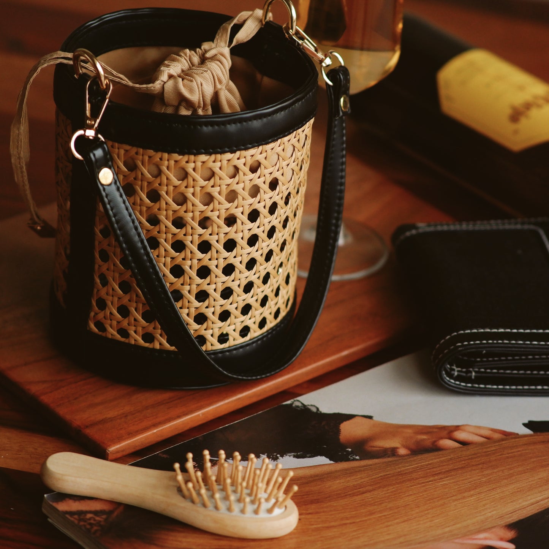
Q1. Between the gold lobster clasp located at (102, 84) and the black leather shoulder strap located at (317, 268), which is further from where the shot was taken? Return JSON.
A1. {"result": "black leather shoulder strap"}

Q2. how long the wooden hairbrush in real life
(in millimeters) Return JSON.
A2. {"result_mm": 128}

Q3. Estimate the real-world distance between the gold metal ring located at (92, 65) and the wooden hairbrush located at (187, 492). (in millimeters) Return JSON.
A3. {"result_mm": 222}

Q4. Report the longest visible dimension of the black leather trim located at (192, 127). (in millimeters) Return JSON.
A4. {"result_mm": 141}

